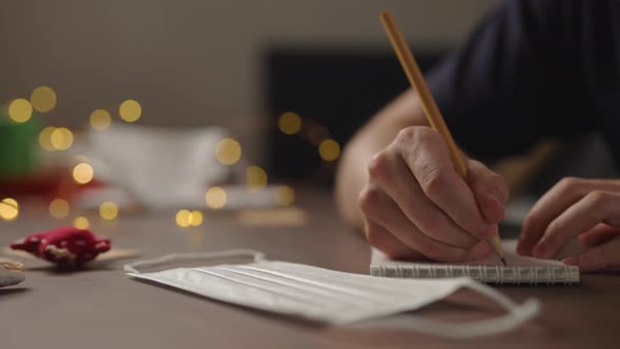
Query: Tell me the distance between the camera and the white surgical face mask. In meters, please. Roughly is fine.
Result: 0.57 m
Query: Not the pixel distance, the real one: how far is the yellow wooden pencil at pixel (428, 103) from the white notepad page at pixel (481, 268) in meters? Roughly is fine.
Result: 0.11 m
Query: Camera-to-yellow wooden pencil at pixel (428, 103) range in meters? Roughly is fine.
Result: 0.68 m
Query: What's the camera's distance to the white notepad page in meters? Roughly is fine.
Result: 0.64 m
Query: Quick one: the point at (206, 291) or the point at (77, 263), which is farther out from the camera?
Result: the point at (77, 263)
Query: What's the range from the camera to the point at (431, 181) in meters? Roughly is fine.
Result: 0.67 m
